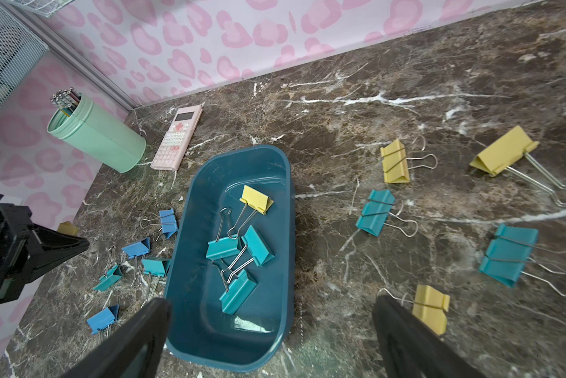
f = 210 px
remaining stroke from the jaw tips to the yellow clip @ (504, 151)	6.3 in.
left or right from the gripper to the yellow clip @ (504, 151)	Right.
the teal binder clip @ (242, 287) forward separation from the gripper tips along the gripper's pointing direction	5.3 in.
the teal binder clip @ (242, 287) L-R distance from jaws	Left by 1.4 in.
up-down alignment to the yellow clip @ (504, 151), tool frame	Up by 0.7 in.
